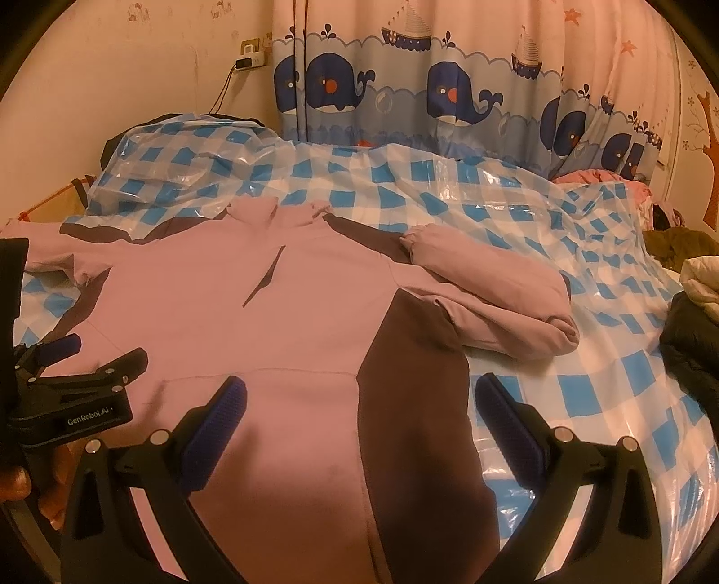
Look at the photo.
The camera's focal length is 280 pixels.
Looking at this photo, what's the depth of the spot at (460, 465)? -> 15.9 centimeters
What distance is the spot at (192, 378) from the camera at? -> 23.8 centimeters
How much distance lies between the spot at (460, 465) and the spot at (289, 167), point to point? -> 73.1 centimeters
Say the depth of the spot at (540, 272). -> 30.2 centimeters
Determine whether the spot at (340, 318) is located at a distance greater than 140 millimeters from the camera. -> Yes
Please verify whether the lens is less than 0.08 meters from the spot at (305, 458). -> No
